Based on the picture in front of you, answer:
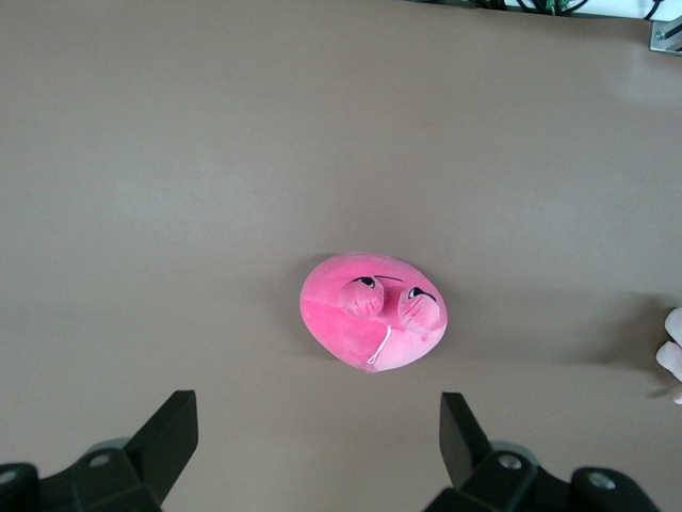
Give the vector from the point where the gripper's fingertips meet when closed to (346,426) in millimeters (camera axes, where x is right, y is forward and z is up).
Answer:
(14, 466, -191)

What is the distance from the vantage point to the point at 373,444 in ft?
2.077

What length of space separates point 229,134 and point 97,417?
47.1 cm

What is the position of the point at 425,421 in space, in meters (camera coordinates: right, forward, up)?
(0.125, 0.632, -0.247)

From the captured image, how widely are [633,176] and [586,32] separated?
224 mm

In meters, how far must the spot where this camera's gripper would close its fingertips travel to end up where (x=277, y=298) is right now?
0.462

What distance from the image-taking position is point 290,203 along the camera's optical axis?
0.609 metres

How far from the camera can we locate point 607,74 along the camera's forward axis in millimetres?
607

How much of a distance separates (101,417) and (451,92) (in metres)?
0.717

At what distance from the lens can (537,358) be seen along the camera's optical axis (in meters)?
0.628

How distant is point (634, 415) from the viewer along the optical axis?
0.636 m

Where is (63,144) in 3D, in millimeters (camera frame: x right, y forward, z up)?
(-411, 598, 170)

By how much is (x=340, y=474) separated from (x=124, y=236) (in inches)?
19.16

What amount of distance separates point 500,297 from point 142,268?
538 millimetres

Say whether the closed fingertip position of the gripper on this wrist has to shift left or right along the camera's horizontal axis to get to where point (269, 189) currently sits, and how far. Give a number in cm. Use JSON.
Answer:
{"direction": "left", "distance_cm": 10.0}

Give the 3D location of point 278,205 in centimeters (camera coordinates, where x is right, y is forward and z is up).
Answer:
(-9.7, 60.9, 8.1)

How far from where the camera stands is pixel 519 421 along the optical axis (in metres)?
0.633

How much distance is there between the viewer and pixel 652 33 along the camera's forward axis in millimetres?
602

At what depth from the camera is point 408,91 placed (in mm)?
603

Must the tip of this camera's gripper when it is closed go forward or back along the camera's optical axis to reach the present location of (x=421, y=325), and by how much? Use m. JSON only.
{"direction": "forward", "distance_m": 0.264}

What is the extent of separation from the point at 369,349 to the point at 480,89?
412mm

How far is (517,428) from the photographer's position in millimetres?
634
